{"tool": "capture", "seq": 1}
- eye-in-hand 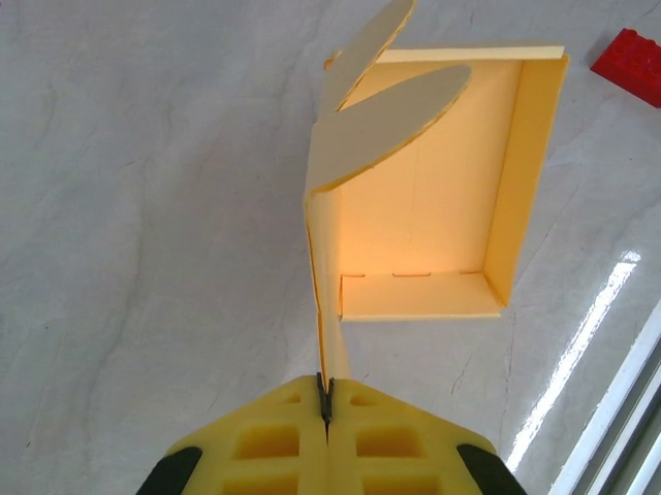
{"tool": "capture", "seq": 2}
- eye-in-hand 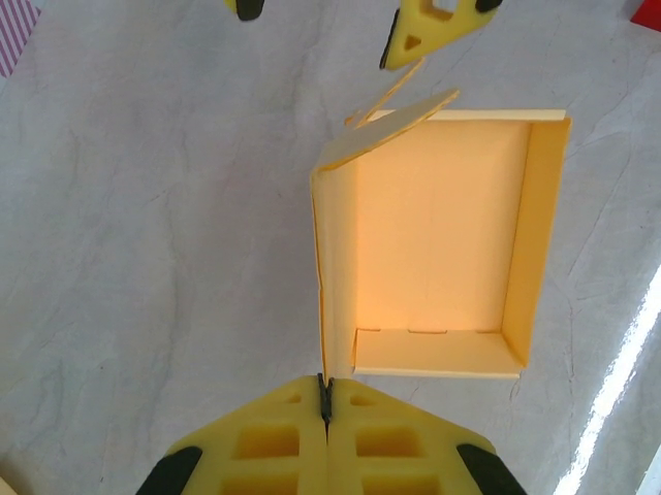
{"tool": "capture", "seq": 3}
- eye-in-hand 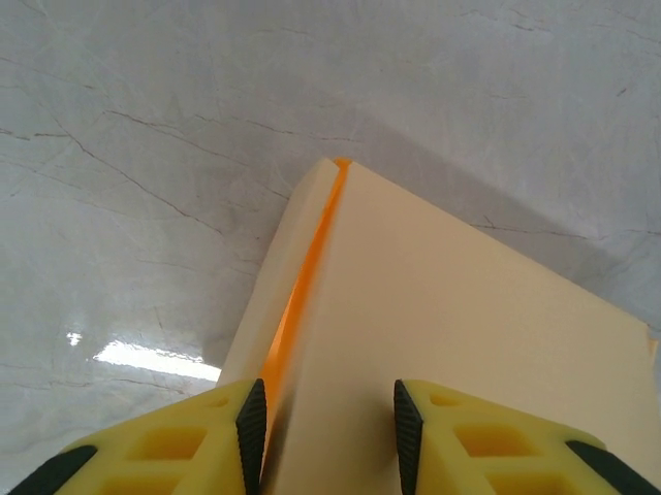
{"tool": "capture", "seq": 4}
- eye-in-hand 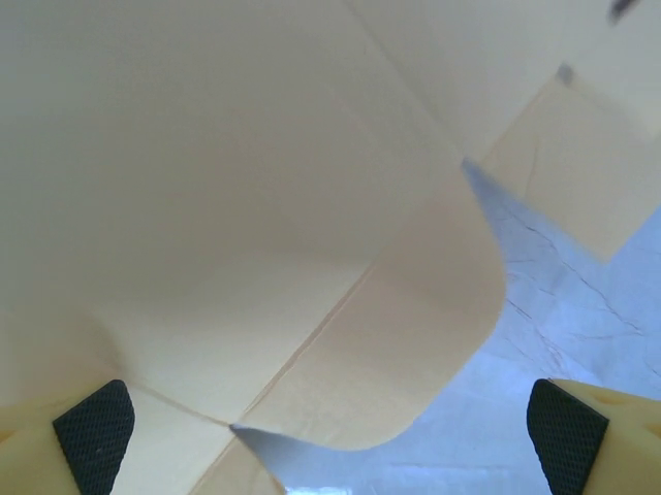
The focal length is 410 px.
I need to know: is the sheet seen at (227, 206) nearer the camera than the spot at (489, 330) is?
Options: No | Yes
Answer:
Yes
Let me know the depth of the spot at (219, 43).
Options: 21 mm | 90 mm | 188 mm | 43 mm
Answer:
90 mm
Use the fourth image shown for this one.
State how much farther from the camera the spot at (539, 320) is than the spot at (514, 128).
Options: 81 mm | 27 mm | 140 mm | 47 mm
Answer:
27 mm
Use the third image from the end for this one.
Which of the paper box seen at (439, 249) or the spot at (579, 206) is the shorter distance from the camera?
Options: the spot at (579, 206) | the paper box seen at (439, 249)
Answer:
the paper box seen at (439, 249)
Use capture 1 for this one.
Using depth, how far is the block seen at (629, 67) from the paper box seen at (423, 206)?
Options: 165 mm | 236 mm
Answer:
236 mm
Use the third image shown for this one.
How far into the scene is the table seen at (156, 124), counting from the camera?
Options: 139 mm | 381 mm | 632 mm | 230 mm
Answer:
139 mm
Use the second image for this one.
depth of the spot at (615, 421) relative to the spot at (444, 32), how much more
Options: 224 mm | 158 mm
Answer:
158 mm
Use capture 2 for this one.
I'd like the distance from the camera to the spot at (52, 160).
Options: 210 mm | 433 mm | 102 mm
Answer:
433 mm
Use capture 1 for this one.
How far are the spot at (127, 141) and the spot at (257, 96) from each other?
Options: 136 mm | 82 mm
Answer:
136 mm
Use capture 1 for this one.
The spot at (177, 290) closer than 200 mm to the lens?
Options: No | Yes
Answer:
No
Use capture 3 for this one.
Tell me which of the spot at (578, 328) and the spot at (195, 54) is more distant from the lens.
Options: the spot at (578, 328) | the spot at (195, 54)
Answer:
the spot at (578, 328)
